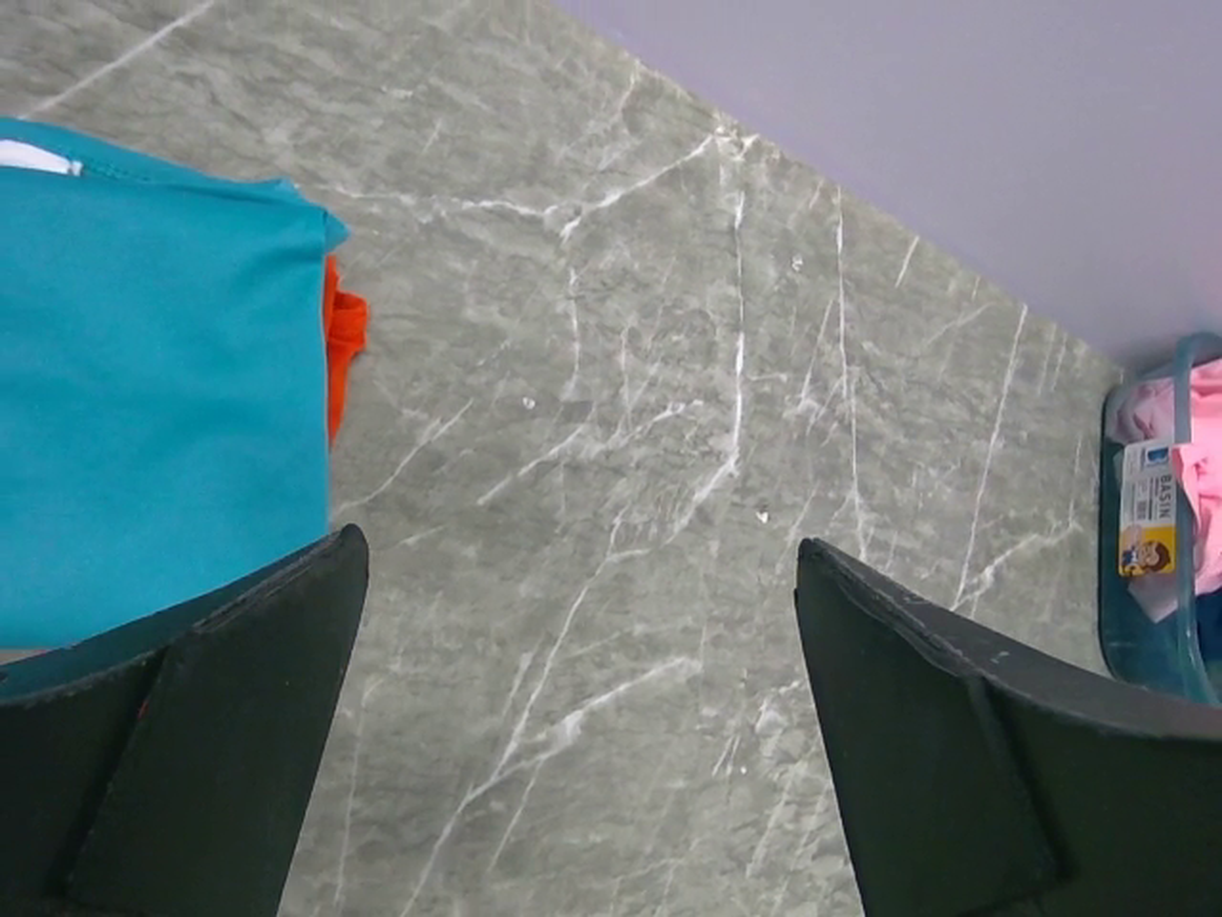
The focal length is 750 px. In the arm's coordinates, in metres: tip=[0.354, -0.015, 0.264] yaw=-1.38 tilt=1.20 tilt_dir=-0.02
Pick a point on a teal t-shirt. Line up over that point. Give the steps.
Teal t-shirt: at (134, 363)
Where the gripper would land: (343, 615)
Gap right in the picture ~ -0.095 m
Gap up in the picture ~ 0.076 m
Picture right, in the arm's axes = (cos(yaw), sin(yaw)) = (cos(-1.38), sin(-1.38)) = (0.190, -0.982)
Picture up, in the arm's axes = (-sin(yaw), cos(yaw)) = (0.982, 0.190)
Move = gap right * picture right + gap up * picture up = -0.095 * (0.190, -0.982) + 0.076 * (0.982, 0.190) = (0.057, 0.108) m
Target = tip + move = (0.354, -0.015) + (0.057, 0.108) = (0.411, 0.093) m
Length of the move = sqrt(0.057**2 + 0.108**2) = 0.122 m
Lined up before moving (within 0.02 m)? 0.122 >= 0.02, so no
